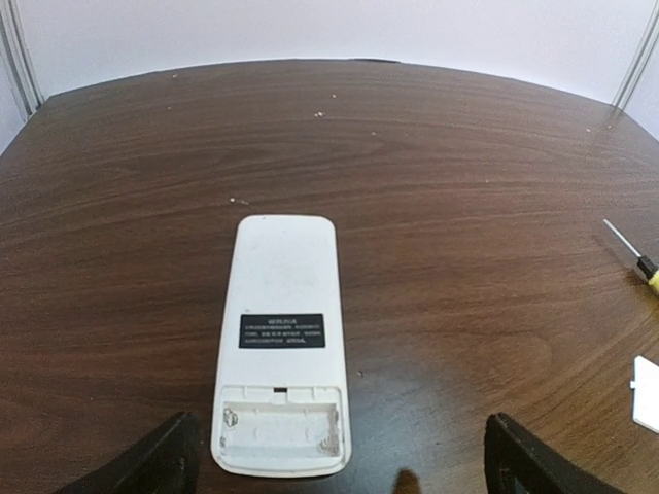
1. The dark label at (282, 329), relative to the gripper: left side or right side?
Measured against the claw, the dark label at (282, 329) lies left.
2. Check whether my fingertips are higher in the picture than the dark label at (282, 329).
No.
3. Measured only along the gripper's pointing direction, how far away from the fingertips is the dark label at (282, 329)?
For the fingertips to be even with the dark label at (282, 329), the arm must advance 55 mm.
